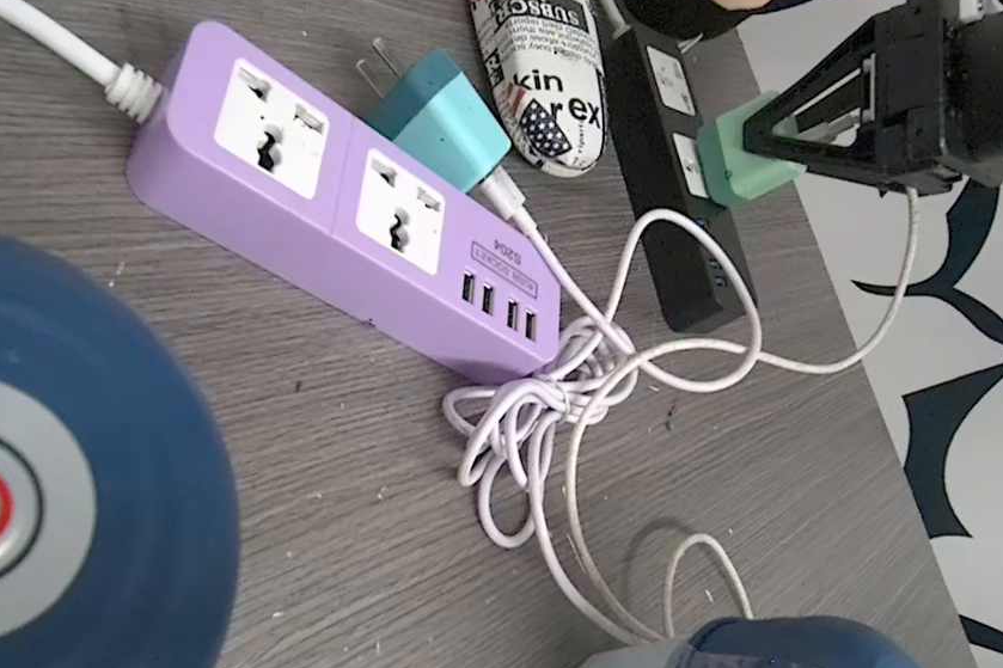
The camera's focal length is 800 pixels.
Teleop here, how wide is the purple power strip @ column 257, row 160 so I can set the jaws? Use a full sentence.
The breadth of the purple power strip @ column 257, row 160 is about 5.6 centimeters.
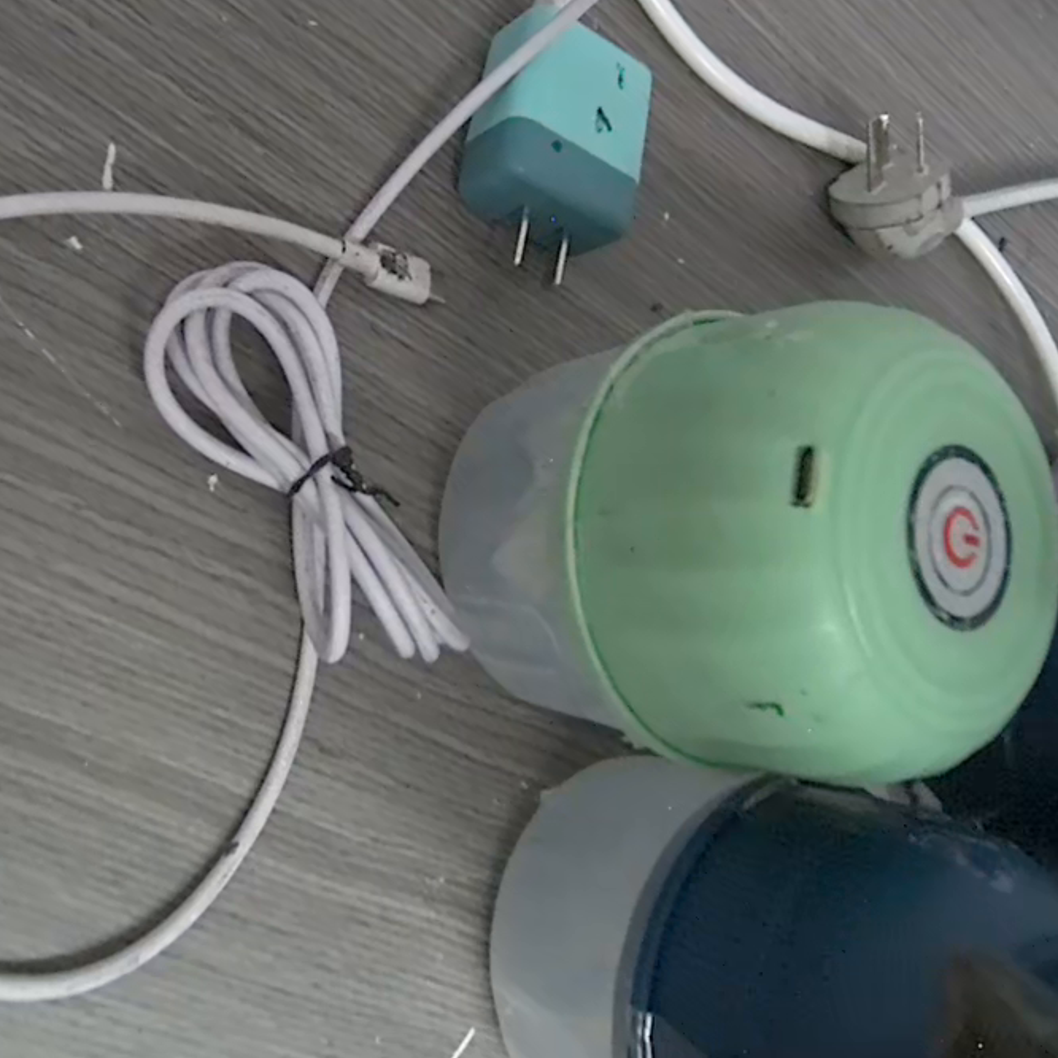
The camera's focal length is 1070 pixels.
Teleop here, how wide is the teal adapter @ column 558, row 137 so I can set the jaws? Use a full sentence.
The breadth of the teal adapter @ column 558, row 137 is about 5.4 centimeters.
